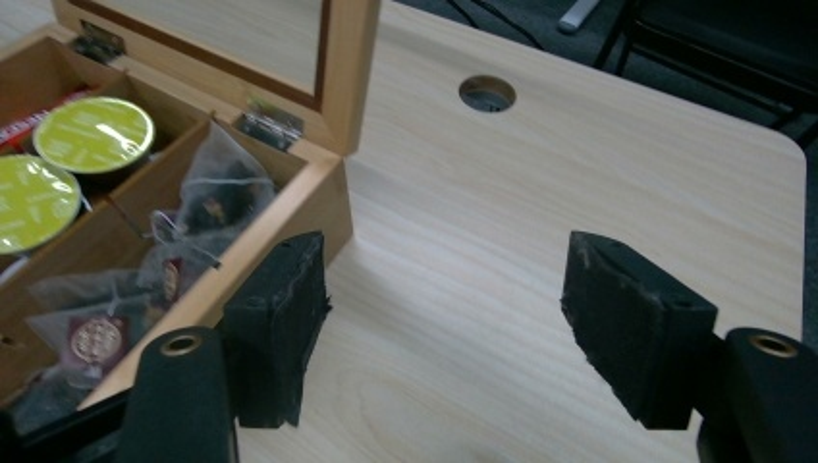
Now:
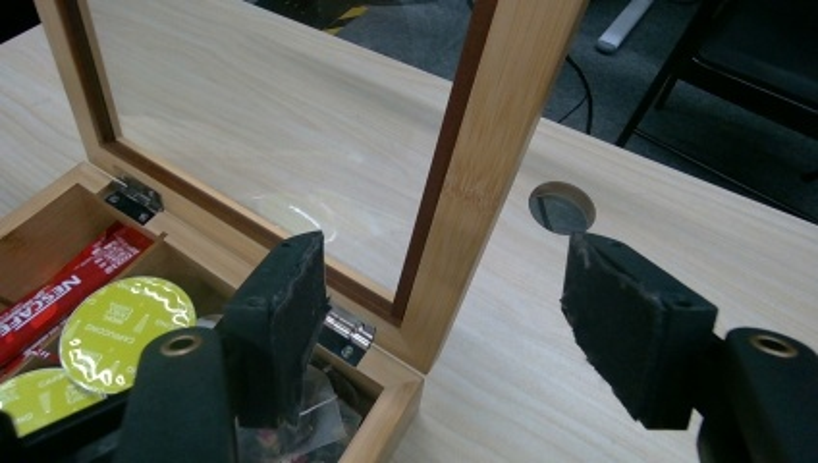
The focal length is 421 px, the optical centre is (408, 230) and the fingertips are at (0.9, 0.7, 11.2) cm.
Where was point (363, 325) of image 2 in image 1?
[294, 123]
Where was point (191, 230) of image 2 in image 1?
[153, 69]
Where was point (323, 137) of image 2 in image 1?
out of view
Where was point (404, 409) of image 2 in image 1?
[326, 177]
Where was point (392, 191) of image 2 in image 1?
out of view
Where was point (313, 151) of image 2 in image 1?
out of view
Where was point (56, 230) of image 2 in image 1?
[28, 77]
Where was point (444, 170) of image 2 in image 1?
out of view
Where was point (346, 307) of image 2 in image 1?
[280, 107]
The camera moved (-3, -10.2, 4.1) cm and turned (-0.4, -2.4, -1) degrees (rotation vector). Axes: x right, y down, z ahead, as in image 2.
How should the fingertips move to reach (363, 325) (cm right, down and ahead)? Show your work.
In image 1: (294, 123)
Lens distortion: small
Corrected for the turn = (294, 123) rotated by (0.4, 2.4, 1) degrees = (314, 119)
Parallax in y = 119 - 325 = -206 px
Pixels from centre = 119 - 230 = -111 px
Depth = (focal length · move down - pixels from centre · move ahead) / parallax = (421 · (-10.2) - (-111) · 4.1) / (-206) = (-4294.2 - (-455.1)) / (-206) = -3839.1 / (-206) = 18.6 cm
Right of the camera = (x - centre x) · depth / focal length = (363 - 408) · 18.6 / 421 = -2.0 cm
Down from the camera = (y - centre y) · depth / focal length = (325 - 230) · 18.6 / 421 = 4.2 cm
From the fingertips = (right, down, depth) - fingertips = (-2.0, 4.2, 18.6) - (0.9, 0.7, 11.2) = (-2.9, 3.5, 7.4) cm
Is that point where the fingertips would close? no
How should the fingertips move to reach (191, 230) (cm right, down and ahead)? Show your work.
In image 1: (153, 69)
Lens distortion: small
Corrected for the turn = (153, 69) rotated by (0.4, 2.4, 1) degrees = (179, 65)
Parallax in y = 65 - 230 = -165 px
Pixels from centre = 65 - 230 = -165 px
Depth = (focal length · move down - pixels from centre · move ahead) / parallax = (421 · (-10.2) - (-165) · 4.1) / (-165) = (-4294.2 - (-676.5)) / (-165) = -3617.7 / (-165) = 21.9 cm
Right of the camera = (x - centre x) · depth / focal length = (191 - 408) · 21.9 / 421 = -11.3 cm
Down from the camera = (y - centre y) · depth / focal length = (230 - 230) · 21.9 / 421 = 0.0 cm
From the fingertips = (right, down, depth) - fingertips = (-11.3, 0.0, 21.9) - (0.9, 0.7, 11.2) = (-12.2, -0.7, 10.7) cm
Is that point where the fingertips would close? no
